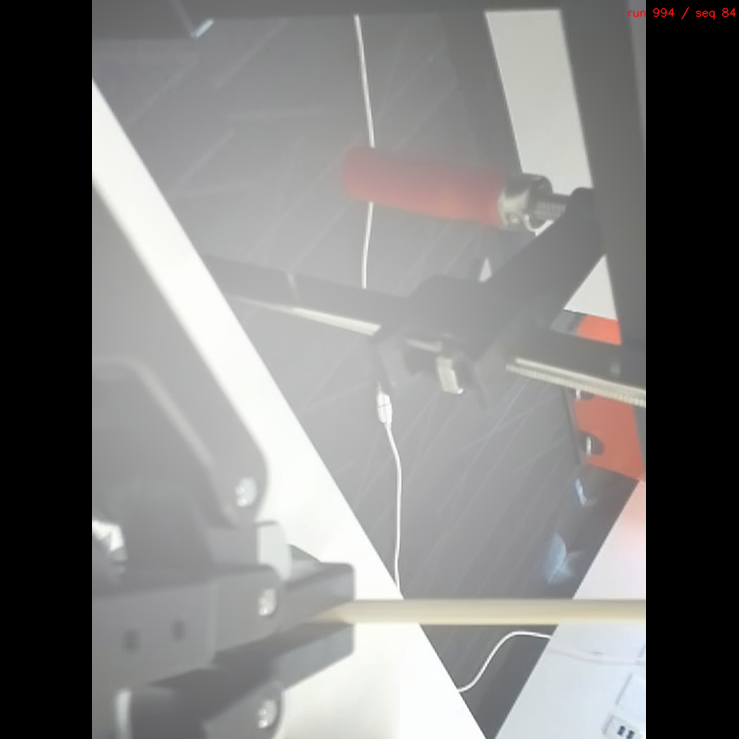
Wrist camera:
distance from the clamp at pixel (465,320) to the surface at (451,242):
1.601 m
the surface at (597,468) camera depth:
3.247 m
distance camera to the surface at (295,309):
0.297 m
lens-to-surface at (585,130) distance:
0.182 m
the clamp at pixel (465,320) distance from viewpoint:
0.249 m
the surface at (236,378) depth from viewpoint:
0.298 m
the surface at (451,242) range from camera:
1.820 m
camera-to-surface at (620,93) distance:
0.170 m
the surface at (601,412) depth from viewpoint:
2.884 m
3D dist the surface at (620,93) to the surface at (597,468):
3.242 m
